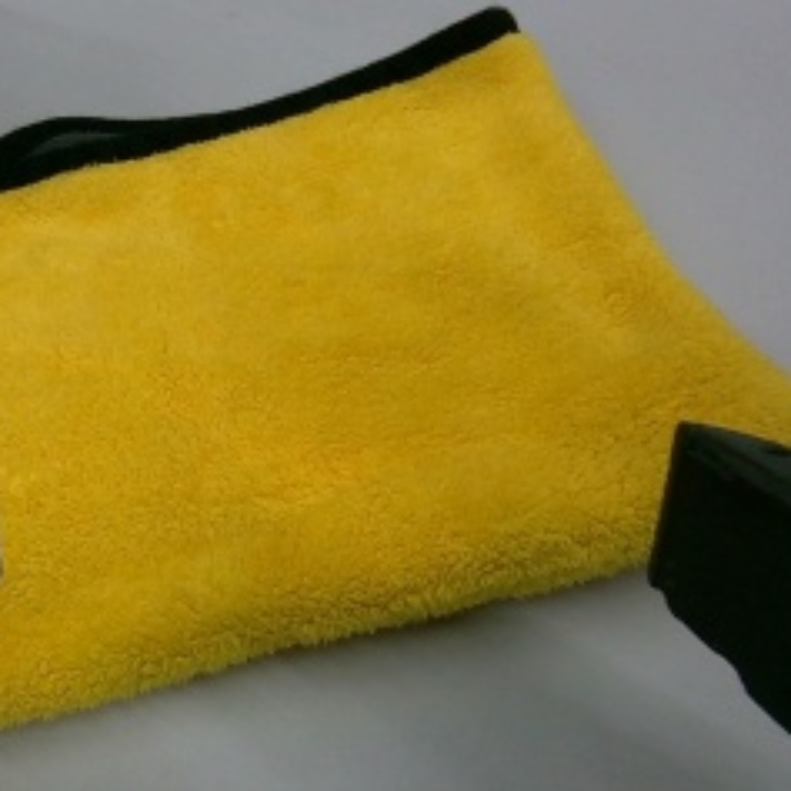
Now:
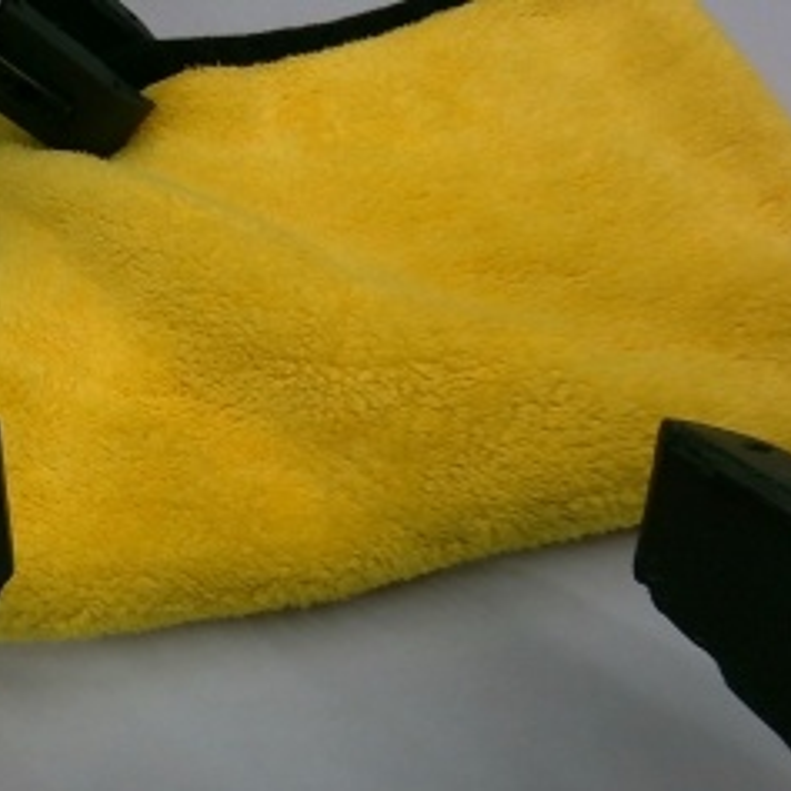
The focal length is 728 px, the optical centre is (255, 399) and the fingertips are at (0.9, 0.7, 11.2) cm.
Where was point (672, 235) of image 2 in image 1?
[521, 325]
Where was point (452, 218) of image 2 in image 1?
[323, 305]
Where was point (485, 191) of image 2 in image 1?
[355, 280]
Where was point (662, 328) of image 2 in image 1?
[499, 417]
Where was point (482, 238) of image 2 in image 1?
[348, 324]
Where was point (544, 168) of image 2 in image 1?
[410, 259]
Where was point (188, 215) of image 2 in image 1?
[84, 301]
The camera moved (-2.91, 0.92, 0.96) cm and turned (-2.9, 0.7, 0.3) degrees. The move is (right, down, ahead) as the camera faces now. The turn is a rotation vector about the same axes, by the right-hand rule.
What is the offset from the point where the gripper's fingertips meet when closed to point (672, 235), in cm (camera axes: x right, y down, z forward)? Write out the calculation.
In image 1: (521, 325)
Lens distortion: small
Corrected for the turn = (521, 325) rotated by (2.9, -0.7, -0.3) degrees = (512, 287)
Shift in x = 512 - 672 = -160 px
Pixels from centre = 512 - 255 = 257 px
Depth = (focal length * move right - pixels from centre * move ahead) / shift = (728 * (-2.91) - 257 * 0.96) / (-160) = (-2118.48 - 246.72) / (-160) = -2365.2 / (-160) = 14.8 cm
Right of the camera = (x - centre x) * depth / focal length = (672 - 255) * 14.8 / 728 = 8.5 cm
Down from the camera = (y - centre y) * depth / focal length = (235 - 399) * 14.8 / 728 = -3.3 cm
From the fingertips = (right, down, depth) - fingertips = (8.5, -3.3, 14.8) - (0.9, 0.7, 11.2) = (7.6, -4.0, 3.6) cm
Would closing now pinch that exact spot? no
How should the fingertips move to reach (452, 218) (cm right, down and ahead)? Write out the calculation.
In image 1: (323, 305)
Lens distortion: small
Corrected for the turn = (323, 305) rotated by (2.9, -0.7, -0.3) degrees = (314, 267)
Shift in x = 314 - 452 = -138 px
Pixels from centre = 314 - 255 = 59 px
Depth = (focal length * move right - pixels from centre * move ahead) / shift = (728 * (-2.91) - 59 * 0.96) / (-138) = (-2118.48 - 56.64) / (-138) = -2175.12 / (-138) = 15.8 cm
Right of the camera = (x - centre x) * depth / focal length = (452 - 255) * 15.8 / 728 = 4.3 cm
Down from the camera = (y - centre y) * depth / focal length = (218 - 399) * 15.8 / 728 = -3.9 cm
From the fingertips = (right, down, depth) - fingertips = (4.3, -3.9, 15.8) - (0.9, 0.7, 11.2) = (3.4, -4.6, 4.6) cm
Would closing now pinch that exact spot? no
